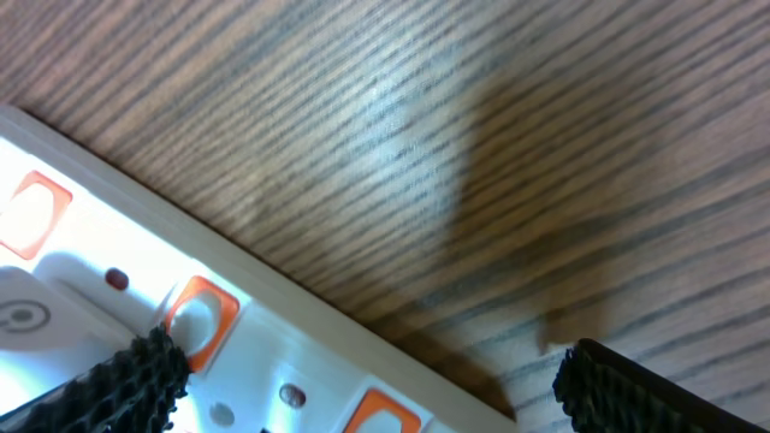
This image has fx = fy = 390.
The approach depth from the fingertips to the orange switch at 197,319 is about 0.007 metres.
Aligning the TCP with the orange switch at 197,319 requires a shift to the left.
